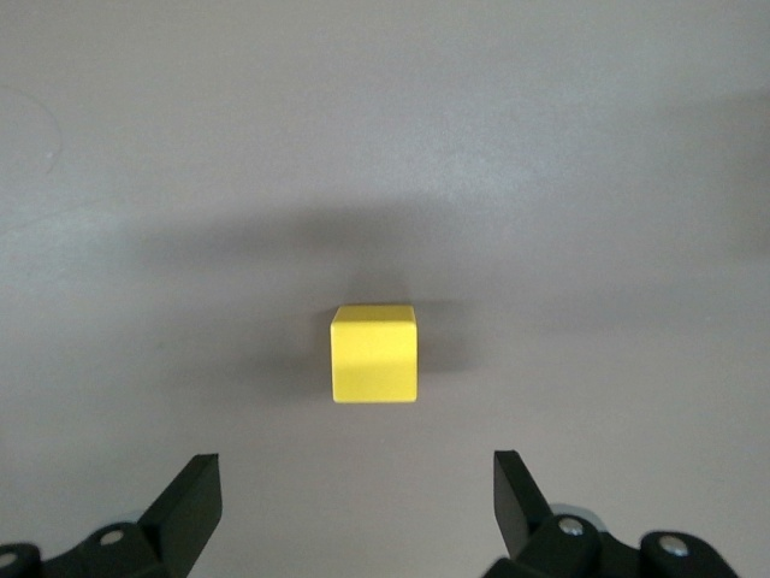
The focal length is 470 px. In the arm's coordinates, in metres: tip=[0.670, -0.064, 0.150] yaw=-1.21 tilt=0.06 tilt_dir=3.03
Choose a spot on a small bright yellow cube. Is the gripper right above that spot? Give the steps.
Small bright yellow cube: at (373, 336)
Going straight down, the gripper lands at: (373, 360)
Gap right in the picture: about 0.000 m
Gap up in the picture: about 0.015 m
Picture right, in the arm's axes = (cos(yaw), sin(yaw)) = (cos(-1.21), sin(-1.21)) = (0.353, -0.936)
Picture up, in the arm's axes = (-sin(yaw), cos(yaw)) = (0.936, 0.353)
Move = gap right * picture right + gap up * picture up = 0.000 * (0.353, -0.936) + 0.015 * (0.936, 0.353) = (0.014, 0.005) m
New position = tip + move = (0.670, -0.064) + (0.014, 0.005) = (0.684, -0.059) m
Length of the move = sqrt(0.014^2 + 0.005^2) = 0.015 m
Lined up (within 0.02 m)? 0.015 < 0.02, so yes
